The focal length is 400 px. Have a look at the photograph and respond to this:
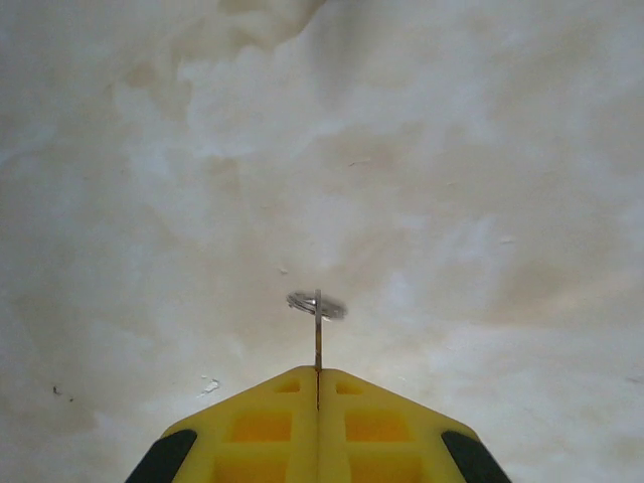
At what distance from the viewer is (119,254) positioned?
0.424ft

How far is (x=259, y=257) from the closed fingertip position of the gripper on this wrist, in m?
0.048

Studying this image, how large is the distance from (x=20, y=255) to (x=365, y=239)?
0.116 meters

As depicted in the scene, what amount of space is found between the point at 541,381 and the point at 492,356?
18mm

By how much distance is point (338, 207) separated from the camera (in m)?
0.121

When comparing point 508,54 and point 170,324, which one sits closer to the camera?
point 508,54

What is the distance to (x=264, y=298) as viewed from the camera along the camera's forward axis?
0.419 ft

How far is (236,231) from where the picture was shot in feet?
0.409

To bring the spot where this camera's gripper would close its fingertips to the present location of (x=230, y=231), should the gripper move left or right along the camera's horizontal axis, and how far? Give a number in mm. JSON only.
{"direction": "left", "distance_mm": 27}

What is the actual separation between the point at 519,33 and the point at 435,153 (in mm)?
39

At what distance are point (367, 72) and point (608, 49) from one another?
6.5 centimetres

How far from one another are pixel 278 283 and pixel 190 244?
0.101 feet

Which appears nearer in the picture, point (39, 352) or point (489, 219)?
point (489, 219)

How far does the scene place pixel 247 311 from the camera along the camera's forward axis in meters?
0.129

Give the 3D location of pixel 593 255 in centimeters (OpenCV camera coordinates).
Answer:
(8.2, 0.3, 11.6)

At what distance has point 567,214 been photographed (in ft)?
0.378

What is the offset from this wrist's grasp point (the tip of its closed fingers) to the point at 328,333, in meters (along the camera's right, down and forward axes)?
(0.003, -0.006, 0.034)

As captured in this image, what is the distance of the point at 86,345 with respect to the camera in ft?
0.447

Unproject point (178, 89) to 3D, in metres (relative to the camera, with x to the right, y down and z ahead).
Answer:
(-0.041, -0.047, 0.119)

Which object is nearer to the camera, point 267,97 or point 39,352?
point 267,97

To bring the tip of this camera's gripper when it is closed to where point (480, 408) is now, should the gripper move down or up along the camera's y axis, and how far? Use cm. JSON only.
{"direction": "down", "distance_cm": 1.9}

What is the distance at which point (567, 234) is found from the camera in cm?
11.6

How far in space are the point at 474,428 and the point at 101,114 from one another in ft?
0.511

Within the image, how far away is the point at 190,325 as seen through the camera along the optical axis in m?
0.131

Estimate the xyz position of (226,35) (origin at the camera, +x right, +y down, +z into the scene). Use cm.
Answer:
(-2.6, -6.1, 11.5)
